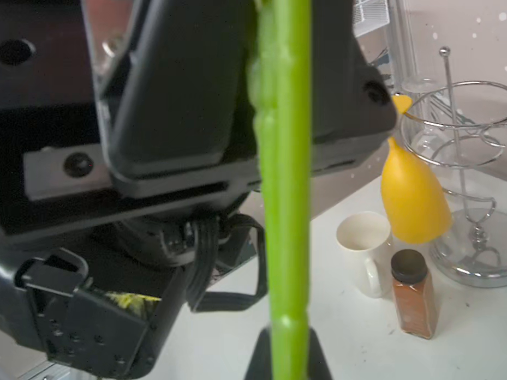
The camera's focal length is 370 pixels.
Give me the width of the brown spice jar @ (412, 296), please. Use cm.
5 cm
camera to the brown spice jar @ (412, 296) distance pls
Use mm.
453 mm
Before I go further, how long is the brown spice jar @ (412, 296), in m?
0.11 m
